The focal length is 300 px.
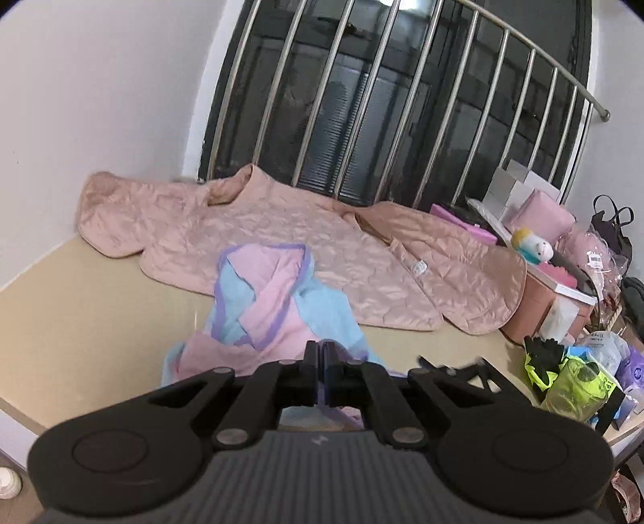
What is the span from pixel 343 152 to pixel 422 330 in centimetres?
61.7

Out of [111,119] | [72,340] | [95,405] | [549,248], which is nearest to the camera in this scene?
[95,405]

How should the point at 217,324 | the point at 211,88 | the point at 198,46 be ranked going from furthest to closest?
1. the point at 211,88
2. the point at 198,46
3. the point at 217,324

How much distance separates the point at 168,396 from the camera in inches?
2.86

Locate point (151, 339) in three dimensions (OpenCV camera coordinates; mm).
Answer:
(-192, 73, 297)

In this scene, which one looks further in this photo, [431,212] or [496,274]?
[431,212]

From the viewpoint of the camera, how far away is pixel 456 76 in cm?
73.6

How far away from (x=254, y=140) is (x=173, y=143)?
0.25 meters

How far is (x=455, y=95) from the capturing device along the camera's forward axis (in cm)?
76.5

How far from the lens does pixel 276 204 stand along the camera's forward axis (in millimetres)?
834

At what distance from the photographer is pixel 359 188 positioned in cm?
94.4

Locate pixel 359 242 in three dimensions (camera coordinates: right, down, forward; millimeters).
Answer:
(93, -80, 746)

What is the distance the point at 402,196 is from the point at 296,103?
1.546 ft

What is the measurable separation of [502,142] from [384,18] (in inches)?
23.64

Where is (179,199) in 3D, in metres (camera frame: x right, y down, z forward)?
(-0.344, -0.181, 0.658)

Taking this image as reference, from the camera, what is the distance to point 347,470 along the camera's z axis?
4.8 centimetres

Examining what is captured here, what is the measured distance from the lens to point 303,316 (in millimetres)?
403

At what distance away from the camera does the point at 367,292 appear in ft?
1.72

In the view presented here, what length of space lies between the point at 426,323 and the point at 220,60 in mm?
976

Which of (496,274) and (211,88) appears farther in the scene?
(211,88)

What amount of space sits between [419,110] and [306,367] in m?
1.01

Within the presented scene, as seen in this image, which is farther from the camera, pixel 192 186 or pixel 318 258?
pixel 192 186

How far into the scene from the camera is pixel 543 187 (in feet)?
2.38
